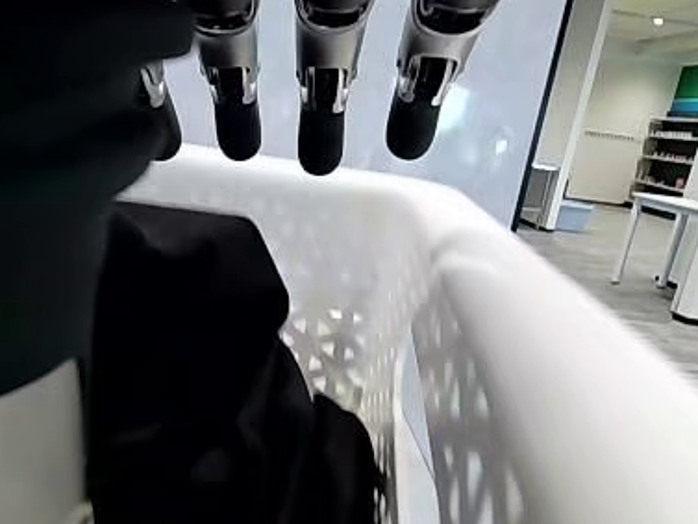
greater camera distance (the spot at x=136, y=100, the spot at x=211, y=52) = the spot at x=211, y=52
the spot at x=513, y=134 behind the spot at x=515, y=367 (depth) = 42 centimeters
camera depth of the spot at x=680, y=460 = 10 centimeters
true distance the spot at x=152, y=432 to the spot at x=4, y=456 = 8 centimeters
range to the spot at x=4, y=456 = 6 centimeters
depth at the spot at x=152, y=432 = 14 centimeters
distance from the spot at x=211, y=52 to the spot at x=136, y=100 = 10 centimeters
